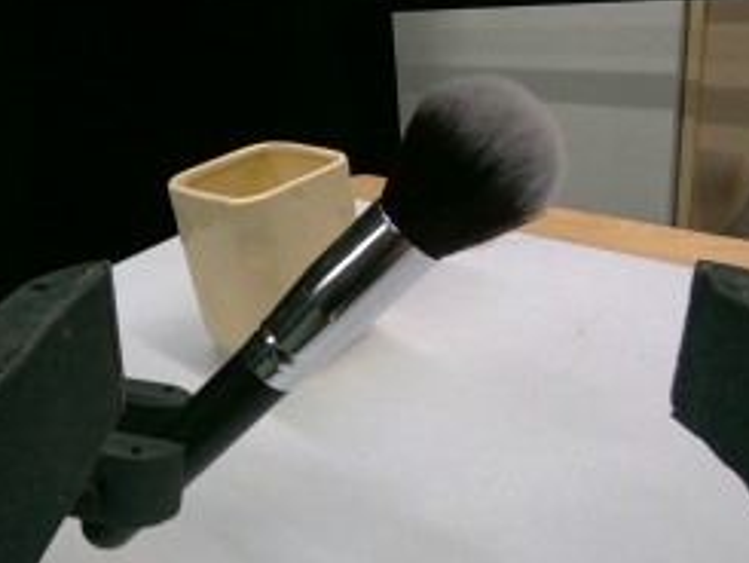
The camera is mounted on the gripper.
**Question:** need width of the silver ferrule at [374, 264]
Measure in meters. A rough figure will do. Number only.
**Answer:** 0.02

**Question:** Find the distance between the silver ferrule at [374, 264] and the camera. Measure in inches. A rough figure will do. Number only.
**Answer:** 6

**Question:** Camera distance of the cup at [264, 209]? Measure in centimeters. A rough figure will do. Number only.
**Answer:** 33

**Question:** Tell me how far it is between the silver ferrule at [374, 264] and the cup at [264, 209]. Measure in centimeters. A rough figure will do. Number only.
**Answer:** 19

